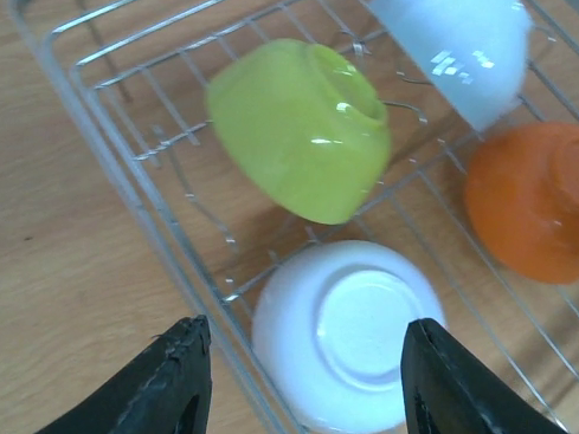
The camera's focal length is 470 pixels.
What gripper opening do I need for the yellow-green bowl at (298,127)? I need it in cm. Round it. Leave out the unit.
10
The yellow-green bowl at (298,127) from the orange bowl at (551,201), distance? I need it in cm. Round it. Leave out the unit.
17
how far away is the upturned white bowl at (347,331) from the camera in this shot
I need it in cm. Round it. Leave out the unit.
23
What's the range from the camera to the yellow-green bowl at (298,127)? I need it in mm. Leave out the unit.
224
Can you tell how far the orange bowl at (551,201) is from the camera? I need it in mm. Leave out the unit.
279
